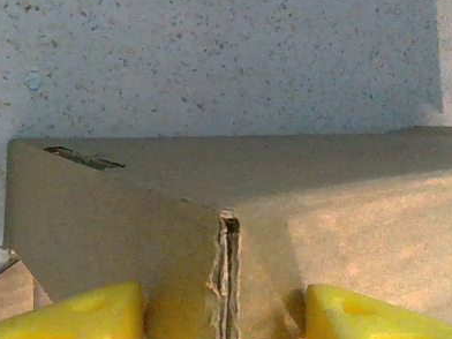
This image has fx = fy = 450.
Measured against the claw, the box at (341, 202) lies right.
